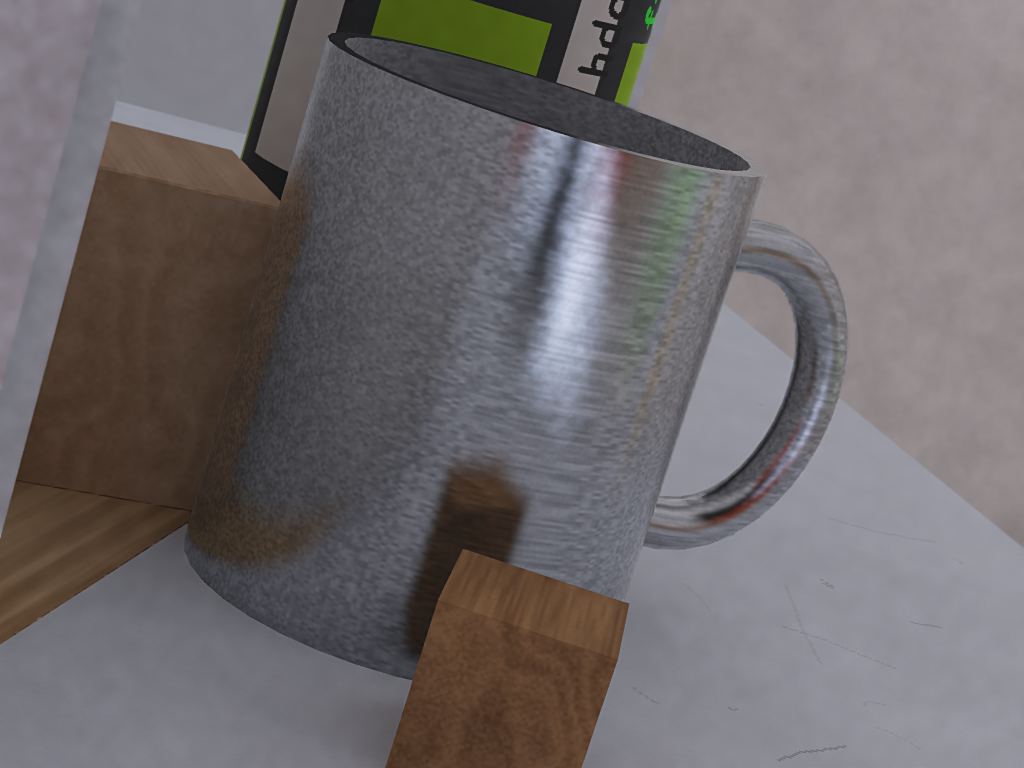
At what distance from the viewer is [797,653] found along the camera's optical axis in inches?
17.57

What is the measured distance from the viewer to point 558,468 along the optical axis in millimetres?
366

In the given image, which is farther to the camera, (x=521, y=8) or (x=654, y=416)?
(x=521, y=8)

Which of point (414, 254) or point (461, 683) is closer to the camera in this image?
point (461, 683)

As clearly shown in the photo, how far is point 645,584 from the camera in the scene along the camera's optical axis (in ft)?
1.508

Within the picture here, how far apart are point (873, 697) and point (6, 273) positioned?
0.285 metres

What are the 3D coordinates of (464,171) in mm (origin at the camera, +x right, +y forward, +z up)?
(-7, 352, 33)

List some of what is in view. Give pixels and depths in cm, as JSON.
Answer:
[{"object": "mug", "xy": [487, 349], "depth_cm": 35.7}]

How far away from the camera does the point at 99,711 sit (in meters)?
0.323

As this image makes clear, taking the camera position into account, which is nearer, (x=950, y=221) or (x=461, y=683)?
(x=461, y=683)

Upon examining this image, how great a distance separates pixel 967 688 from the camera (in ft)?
1.503

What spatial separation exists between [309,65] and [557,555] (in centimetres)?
13.5

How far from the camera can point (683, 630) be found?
0.438 m

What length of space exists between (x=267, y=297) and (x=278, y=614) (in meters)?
0.053

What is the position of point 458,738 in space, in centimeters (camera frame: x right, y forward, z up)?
(-0.8, 33.1, -5.2)

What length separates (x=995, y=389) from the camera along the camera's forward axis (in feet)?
11.058

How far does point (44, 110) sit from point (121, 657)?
17.9cm

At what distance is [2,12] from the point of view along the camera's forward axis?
6.89 inches
